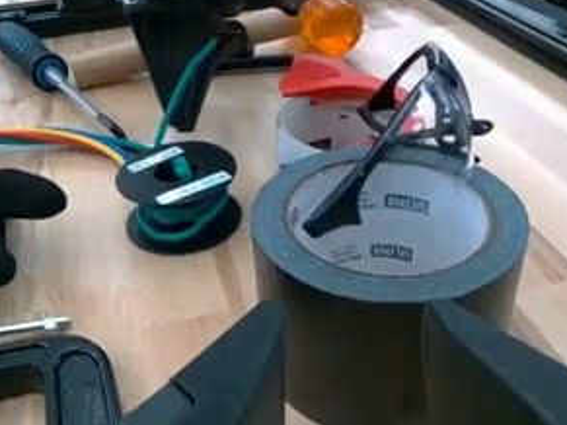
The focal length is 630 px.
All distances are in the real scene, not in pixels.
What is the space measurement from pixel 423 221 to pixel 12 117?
0.368 meters

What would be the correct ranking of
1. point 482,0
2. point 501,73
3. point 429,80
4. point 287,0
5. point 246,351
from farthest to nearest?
point 482,0, point 501,73, point 287,0, point 429,80, point 246,351

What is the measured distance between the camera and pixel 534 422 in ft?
0.217

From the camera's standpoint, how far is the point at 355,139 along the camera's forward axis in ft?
1.309

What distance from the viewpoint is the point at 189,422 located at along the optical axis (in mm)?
64

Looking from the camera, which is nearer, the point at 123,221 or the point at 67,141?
the point at 123,221

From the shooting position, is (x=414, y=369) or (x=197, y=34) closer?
(x=414, y=369)

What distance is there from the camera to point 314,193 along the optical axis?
0.265m

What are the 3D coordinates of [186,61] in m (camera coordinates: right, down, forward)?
(-0.063, -0.097, 0.410)

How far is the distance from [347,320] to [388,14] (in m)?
0.529

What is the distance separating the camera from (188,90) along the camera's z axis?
0.410m

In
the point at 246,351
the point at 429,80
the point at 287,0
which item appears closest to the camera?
the point at 246,351

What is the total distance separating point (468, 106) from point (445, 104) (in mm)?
12

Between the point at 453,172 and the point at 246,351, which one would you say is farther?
the point at 453,172

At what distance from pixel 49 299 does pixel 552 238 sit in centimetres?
26.9

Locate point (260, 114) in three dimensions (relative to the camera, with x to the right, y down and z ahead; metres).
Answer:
(-0.018, -0.075, 0.487)

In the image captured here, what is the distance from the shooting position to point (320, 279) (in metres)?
0.212

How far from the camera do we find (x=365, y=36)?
2.029 feet

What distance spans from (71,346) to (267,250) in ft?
0.365

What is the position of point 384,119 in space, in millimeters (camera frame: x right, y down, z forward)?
(57, -52, 359)

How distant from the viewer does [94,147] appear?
43.7 cm

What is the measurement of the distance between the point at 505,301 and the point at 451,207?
52 mm

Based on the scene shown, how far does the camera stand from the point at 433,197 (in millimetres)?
269
